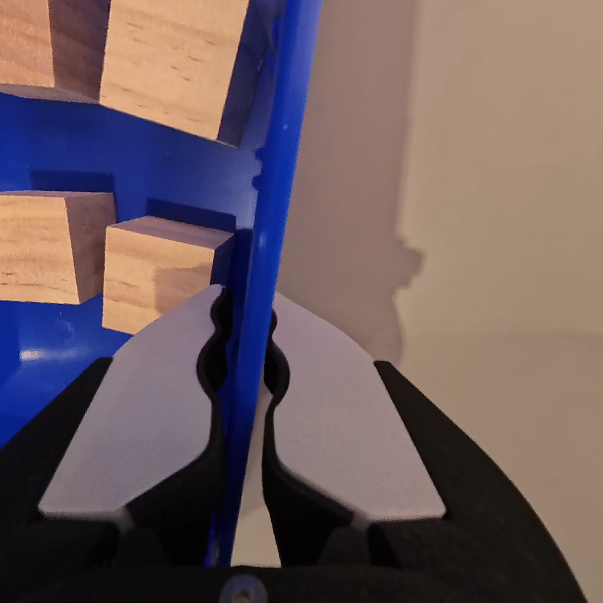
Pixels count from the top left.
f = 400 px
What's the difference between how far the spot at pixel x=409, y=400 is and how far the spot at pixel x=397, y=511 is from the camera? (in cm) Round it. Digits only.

2

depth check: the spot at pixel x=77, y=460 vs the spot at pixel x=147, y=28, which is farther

spot at pixel x=147, y=28

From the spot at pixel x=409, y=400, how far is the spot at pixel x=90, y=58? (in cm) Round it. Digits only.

15

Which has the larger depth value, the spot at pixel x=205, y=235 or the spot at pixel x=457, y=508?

spot at pixel x=205, y=235

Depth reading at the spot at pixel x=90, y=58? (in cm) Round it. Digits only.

13

